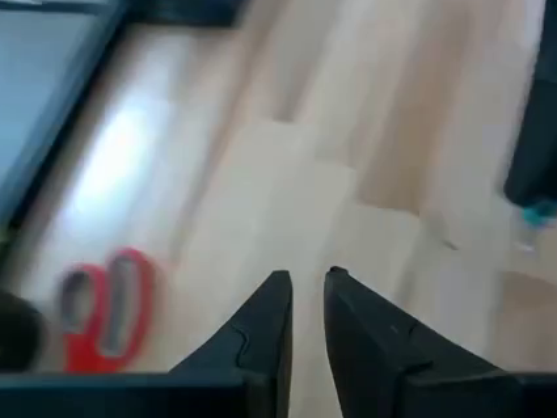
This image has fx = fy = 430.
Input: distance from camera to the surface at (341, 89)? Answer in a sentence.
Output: The range from the camera to the surface at (341, 89) is 27.7 centimeters.
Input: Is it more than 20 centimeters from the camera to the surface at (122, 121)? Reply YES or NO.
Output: YES
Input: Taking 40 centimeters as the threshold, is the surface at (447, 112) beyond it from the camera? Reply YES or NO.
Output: NO
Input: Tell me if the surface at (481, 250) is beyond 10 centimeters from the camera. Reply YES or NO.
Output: YES
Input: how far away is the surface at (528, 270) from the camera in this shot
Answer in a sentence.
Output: The distance from the camera to the surface at (528, 270) comes out to 20.4 centimeters.
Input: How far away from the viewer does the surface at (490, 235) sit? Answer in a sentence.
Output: Looking through the camera, the surface at (490, 235) is about 21.6 centimeters away.
